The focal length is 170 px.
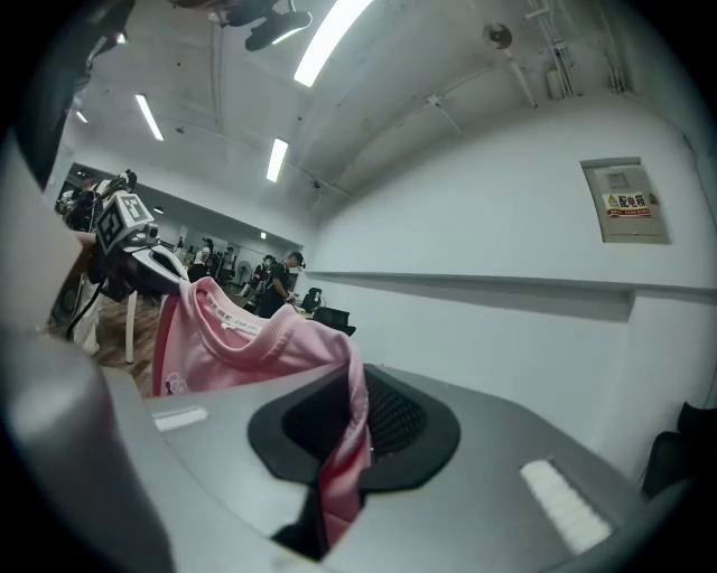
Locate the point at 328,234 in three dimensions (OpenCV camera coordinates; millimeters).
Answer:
(-702, -975, 3436)

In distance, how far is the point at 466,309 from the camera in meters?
1.06

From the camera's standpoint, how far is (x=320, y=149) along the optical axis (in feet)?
7.67

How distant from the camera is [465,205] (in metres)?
1.10

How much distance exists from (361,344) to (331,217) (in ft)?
9.71

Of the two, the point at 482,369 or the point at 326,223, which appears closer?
the point at 482,369

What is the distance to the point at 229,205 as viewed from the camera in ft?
10.39

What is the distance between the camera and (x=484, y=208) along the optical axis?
38.14 inches

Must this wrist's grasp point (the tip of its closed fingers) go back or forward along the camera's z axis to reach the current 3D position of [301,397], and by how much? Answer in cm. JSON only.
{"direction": "back", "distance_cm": 3.9}

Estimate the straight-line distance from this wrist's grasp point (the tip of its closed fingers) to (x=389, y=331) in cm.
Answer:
156.2

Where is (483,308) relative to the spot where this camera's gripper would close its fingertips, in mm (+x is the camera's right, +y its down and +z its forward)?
(802, 128, 859)

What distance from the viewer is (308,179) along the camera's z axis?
3095mm

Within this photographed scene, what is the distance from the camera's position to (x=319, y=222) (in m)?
4.36

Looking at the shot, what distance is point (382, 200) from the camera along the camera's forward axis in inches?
83.47

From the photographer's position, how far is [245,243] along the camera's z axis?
3977mm

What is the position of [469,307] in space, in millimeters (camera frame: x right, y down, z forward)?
(742, 182, 1045)

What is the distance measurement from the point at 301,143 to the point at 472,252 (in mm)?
3011

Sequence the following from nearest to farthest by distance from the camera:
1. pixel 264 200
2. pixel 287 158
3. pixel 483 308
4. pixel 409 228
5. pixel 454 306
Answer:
pixel 483 308 → pixel 454 306 → pixel 409 228 → pixel 287 158 → pixel 264 200

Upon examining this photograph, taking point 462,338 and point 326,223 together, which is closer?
point 462,338

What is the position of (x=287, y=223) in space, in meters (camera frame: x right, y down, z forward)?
(-1.903, -1.467, 3.968)

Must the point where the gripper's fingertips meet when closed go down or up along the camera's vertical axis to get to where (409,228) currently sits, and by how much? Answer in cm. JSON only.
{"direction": "up", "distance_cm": 55.2}

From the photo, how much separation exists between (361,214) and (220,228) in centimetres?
382.5

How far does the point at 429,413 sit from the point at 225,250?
5.24m

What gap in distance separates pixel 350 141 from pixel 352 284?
2.16 meters

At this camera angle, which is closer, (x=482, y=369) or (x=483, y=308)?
(x=482, y=369)

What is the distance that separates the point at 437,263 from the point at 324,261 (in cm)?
237.5

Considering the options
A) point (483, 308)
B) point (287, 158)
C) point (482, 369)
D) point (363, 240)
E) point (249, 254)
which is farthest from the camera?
point (249, 254)
